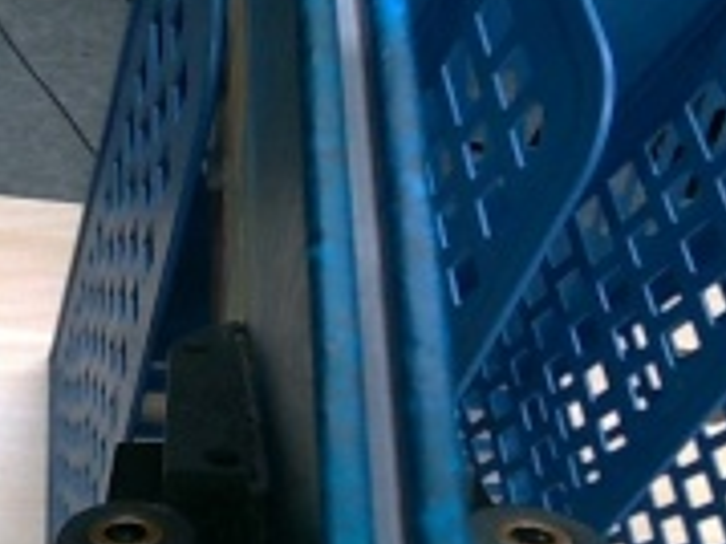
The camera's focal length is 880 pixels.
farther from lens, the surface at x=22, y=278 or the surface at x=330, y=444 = surface at x=22, y=278
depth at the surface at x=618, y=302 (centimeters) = 31.2
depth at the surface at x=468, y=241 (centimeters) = 23.5
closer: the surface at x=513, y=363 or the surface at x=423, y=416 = surface at x=423, y=416
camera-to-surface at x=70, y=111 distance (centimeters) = 121.3
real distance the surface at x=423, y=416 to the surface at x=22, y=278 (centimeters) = 38.8
